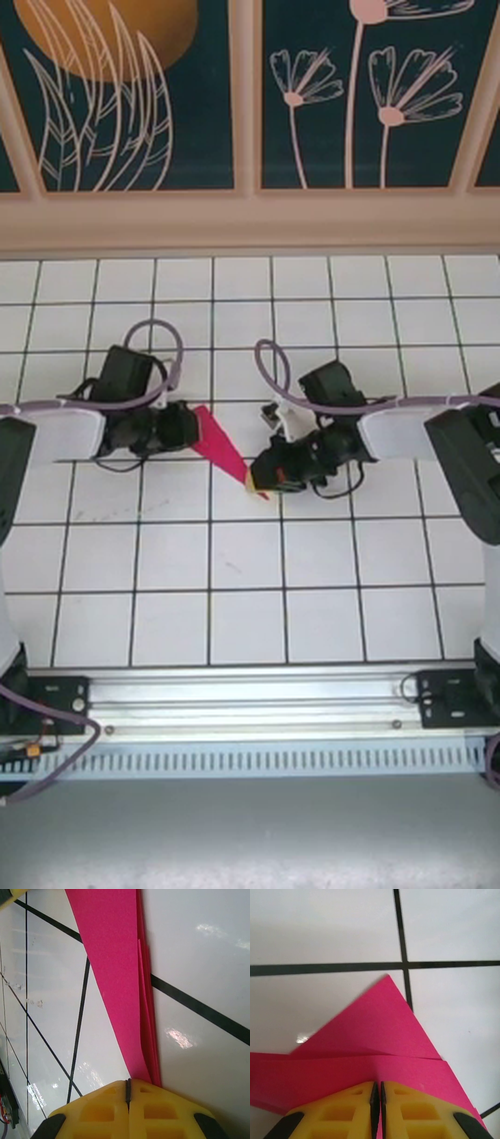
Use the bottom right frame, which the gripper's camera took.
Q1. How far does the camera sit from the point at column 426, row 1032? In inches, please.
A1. The distance between the lens and the point at column 426, row 1032 is 4.4 inches.

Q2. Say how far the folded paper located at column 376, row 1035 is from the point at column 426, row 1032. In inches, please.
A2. In the real scene, the folded paper located at column 376, row 1035 and the point at column 426, row 1032 are separated by 1.2 inches, point to point.

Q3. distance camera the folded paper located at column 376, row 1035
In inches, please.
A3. Measured from the camera, the folded paper located at column 376, row 1035 is 3.8 inches away.

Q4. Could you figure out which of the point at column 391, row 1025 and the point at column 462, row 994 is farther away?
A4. Of the point at column 391, row 1025 and the point at column 462, row 994, the camera is farther from the point at column 462, row 994.

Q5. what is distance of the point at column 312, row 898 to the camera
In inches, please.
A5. The point at column 312, row 898 appears at a camera distance of 3.2 inches.

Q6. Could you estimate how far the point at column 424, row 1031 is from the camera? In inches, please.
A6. The point at column 424, row 1031 appears at a camera distance of 4.3 inches.

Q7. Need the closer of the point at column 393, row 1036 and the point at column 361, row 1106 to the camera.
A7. Of the point at column 393, row 1036 and the point at column 361, row 1106, the lower depth value goes to the point at column 361, row 1106.

